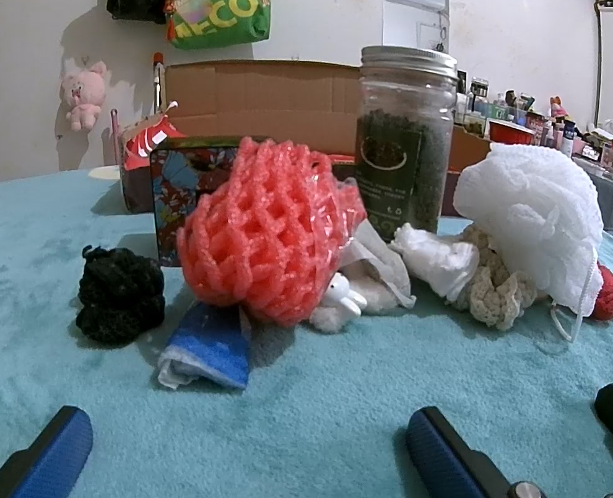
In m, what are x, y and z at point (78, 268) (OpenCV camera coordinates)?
(-0.129, 0.008, 0.189)

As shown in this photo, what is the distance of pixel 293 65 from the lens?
492mm

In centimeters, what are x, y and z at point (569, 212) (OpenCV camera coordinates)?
(12.0, -2.1, 14.2)

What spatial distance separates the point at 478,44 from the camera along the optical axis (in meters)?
1.345

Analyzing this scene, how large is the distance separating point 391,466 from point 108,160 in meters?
1.452

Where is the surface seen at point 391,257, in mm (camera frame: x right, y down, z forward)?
(41, 4, 178)

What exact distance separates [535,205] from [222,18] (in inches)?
45.18

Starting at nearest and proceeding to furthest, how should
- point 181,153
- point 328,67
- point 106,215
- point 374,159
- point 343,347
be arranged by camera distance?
point 343,347
point 181,153
point 374,159
point 106,215
point 328,67

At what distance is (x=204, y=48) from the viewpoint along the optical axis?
3.641 feet

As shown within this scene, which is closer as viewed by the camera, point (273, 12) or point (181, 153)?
point (181, 153)

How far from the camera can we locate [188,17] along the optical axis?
3.234 feet

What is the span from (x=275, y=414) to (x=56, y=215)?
275 mm

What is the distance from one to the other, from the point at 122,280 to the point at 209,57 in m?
1.307

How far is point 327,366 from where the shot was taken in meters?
0.135

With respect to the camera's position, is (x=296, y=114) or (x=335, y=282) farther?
(x=296, y=114)

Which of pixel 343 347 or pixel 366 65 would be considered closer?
pixel 343 347

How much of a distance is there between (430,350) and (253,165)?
101mm

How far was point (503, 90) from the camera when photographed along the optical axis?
4.719 ft

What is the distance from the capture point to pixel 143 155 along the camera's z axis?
1.097ft

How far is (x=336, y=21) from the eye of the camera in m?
1.233

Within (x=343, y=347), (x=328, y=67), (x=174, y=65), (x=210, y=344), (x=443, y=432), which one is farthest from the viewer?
(x=328, y=67)

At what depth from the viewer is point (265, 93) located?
499 mm

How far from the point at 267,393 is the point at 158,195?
11.8 centimetres
